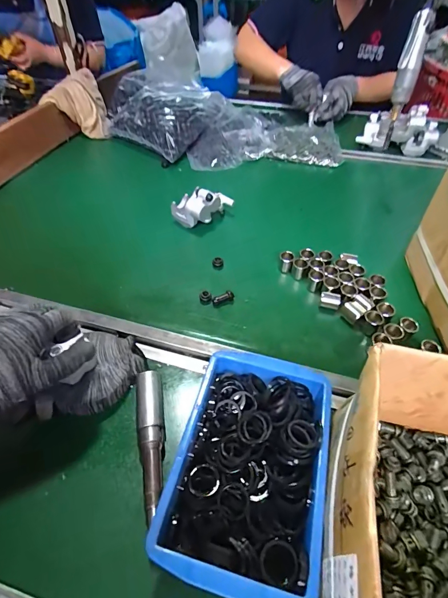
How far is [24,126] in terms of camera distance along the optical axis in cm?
73.1

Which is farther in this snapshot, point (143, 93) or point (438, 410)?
point (143, 93)

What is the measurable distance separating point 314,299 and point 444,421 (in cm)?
24.7

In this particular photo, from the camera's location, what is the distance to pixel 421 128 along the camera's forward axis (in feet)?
2.511

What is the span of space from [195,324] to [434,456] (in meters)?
0.316

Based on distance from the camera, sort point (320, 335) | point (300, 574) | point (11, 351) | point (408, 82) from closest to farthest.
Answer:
point (300, 574)
point (11, 351)
point (320, 335)
point (408, 82)

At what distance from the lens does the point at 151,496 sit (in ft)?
1.032

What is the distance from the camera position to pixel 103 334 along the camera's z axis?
0.435 m

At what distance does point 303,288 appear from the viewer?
20.96 inches

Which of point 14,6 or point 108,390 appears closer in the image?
point 108,390

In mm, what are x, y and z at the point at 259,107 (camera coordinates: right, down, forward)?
(112, -599, 1031)

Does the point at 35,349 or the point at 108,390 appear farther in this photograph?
the point at 108,390

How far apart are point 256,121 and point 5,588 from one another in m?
0.926

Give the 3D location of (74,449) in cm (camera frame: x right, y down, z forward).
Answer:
(-16.6, 16.7, 36.6)

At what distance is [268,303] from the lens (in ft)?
1.658

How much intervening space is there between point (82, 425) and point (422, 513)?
36.4cm

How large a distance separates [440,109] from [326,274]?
1006 mm

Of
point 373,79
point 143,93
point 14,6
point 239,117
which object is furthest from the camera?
point 14,6

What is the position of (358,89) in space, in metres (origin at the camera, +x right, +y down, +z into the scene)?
(0.382, -0.597, 0.937)

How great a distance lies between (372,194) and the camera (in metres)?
0.712

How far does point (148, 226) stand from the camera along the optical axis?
965 mm

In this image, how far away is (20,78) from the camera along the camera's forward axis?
1052mm

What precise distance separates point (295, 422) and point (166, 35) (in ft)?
6.512
